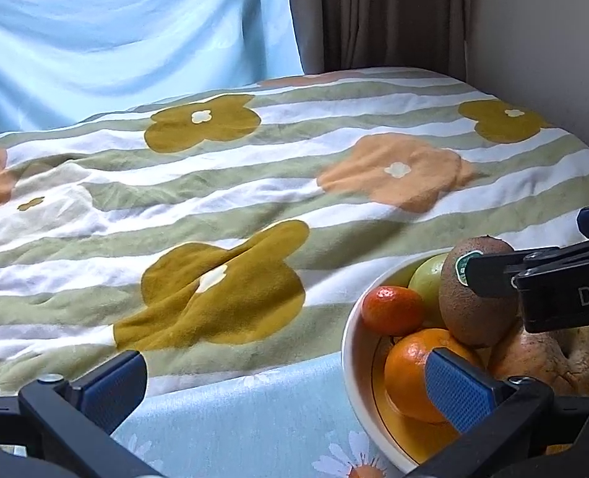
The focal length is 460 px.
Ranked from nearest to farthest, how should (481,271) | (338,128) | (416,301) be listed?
(481,271) < (416,301) < (338,128)

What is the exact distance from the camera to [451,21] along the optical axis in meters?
1.300

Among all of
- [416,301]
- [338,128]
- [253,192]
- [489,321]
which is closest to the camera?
[489,321]

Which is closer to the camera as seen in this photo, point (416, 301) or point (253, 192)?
point (416, 301)

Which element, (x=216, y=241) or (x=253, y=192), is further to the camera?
(x=253, y=192)

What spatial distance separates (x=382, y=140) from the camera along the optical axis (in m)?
0.904

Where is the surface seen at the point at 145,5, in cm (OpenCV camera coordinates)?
(-44.9, -71.7, 122.8)

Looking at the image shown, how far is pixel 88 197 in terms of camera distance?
31.74 inches

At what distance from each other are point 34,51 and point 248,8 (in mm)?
691

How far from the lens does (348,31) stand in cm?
134.4

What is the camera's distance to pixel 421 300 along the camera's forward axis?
26.6 centimetres

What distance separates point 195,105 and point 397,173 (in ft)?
1.762

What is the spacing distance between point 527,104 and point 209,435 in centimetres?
127.8

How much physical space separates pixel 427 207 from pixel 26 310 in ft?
2.132

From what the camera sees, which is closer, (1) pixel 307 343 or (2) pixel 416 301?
(2) pixel 416 301

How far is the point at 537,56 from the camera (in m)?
1.072

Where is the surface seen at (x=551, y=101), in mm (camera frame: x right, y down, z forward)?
(701, -377, 1078)

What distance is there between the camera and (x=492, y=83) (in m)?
1.296

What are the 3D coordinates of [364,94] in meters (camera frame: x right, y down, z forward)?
(0.173, -0.358, 1.095)

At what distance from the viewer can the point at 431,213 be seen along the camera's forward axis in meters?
0.717

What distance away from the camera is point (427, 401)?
0.735 feet

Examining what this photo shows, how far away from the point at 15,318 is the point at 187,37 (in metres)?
1.056

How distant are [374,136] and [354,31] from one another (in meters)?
0.607
